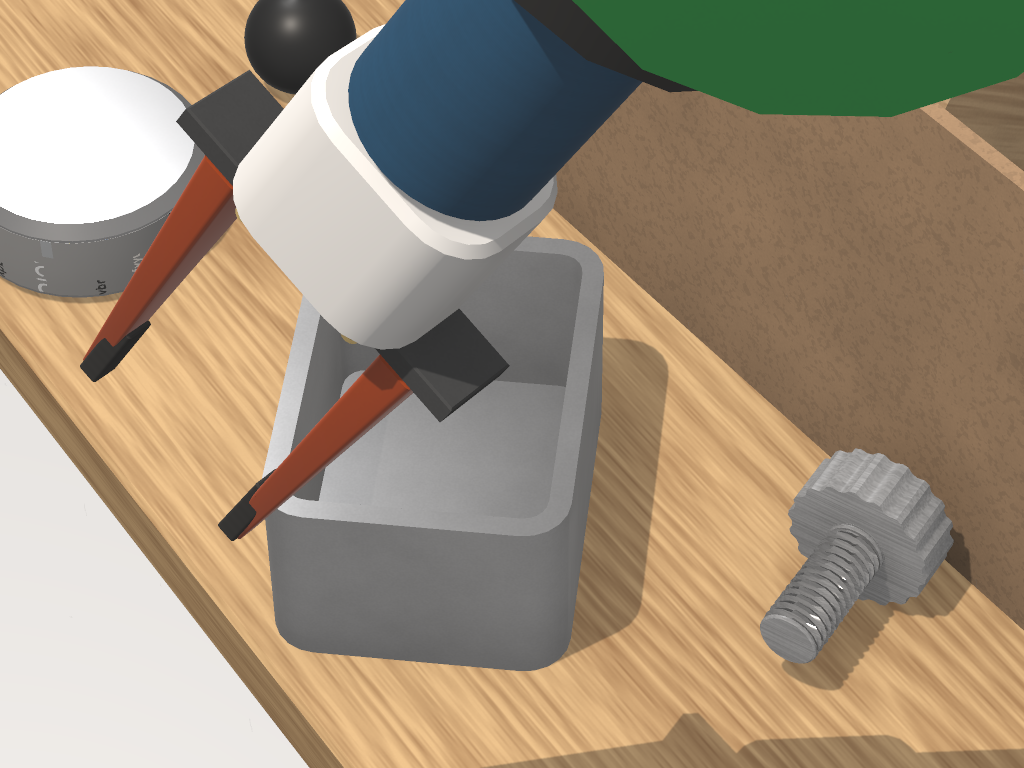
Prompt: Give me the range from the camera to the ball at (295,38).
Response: 116.4 cm

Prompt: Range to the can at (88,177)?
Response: 111.6 cm

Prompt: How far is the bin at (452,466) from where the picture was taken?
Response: 107.1 cm

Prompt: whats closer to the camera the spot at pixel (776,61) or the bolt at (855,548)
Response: the spot at pixel (776,61)

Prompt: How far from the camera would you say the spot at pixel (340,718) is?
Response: 100.8 cm

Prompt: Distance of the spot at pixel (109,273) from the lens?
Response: 111.5 cm

